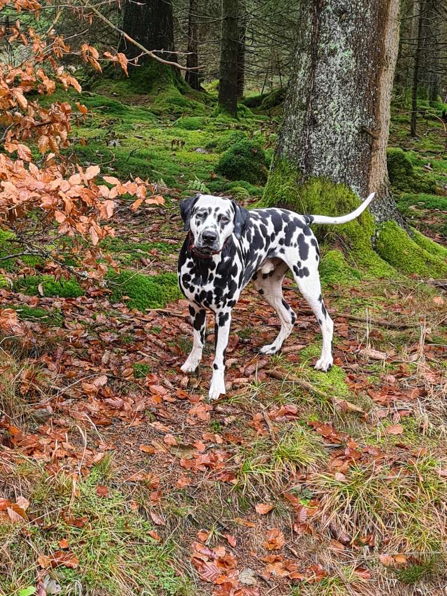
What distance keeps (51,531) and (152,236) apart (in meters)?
5.12

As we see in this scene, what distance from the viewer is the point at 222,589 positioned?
12.4 ft

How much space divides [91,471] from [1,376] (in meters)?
1.05

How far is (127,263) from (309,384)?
2.99 m

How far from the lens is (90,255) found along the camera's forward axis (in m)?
4.57

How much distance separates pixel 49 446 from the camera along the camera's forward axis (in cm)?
426

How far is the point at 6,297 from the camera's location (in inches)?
234

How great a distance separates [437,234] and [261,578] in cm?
671

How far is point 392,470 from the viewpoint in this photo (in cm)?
458

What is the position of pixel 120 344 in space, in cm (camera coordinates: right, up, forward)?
(-98, -45, 577)

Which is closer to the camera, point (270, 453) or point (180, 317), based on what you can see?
point (270, 453)

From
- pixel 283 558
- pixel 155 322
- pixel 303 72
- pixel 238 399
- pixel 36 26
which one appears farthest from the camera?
pixel 36 26

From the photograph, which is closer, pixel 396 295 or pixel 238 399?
pixel 238 399

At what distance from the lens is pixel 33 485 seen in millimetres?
3873

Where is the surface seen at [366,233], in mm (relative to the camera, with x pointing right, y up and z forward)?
(1801, 816, 7605)

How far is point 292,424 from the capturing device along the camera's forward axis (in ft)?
16.1

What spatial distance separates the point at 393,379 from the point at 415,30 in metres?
15.8

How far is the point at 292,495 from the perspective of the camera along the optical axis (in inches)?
173

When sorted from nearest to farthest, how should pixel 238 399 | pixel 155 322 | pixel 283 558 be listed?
pixel 283 558, pixel 238 399, pixel 155 322

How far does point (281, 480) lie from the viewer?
4461mm

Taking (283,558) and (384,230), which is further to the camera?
(384,230)

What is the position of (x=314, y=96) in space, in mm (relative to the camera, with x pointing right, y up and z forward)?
(1124, 2471, 7402)

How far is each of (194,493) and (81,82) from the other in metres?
14.9
